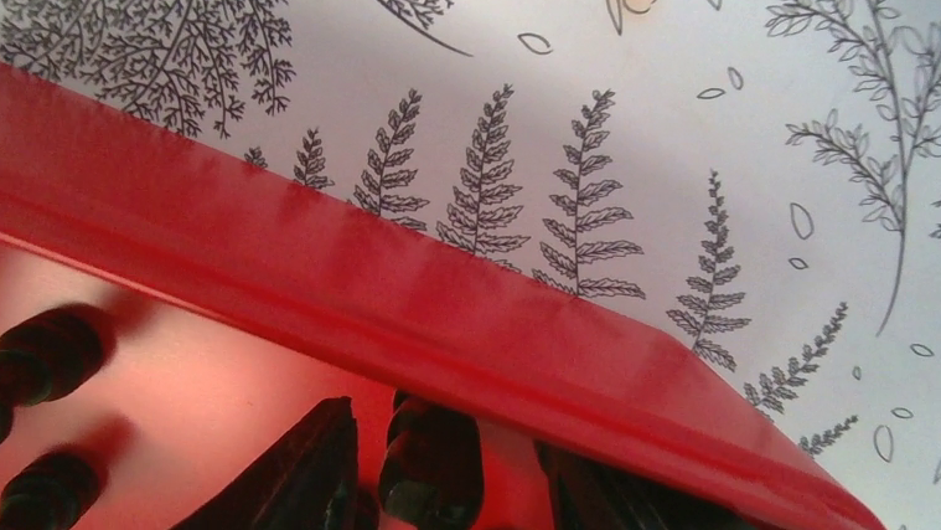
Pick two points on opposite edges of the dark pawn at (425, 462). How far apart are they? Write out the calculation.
Physical size ≈ 1.5 cm
Edges: (386, 456), (482, 473)
Size in the image = sqrt((482 - 386)^2 + (473 - 456)^2) = 97 px
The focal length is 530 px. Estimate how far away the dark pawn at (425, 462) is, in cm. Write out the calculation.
Depth = focal length * physical size / size in the image = 530 * 1.5 / 97 = 8.2 cm
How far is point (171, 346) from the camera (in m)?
0.109
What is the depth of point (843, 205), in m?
0.111
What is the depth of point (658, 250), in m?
0.112
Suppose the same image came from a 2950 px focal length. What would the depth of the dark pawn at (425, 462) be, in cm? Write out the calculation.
Depth = focal length * physical size / size in the image = 2950 * 1.5 / 97 = 45.6 cm
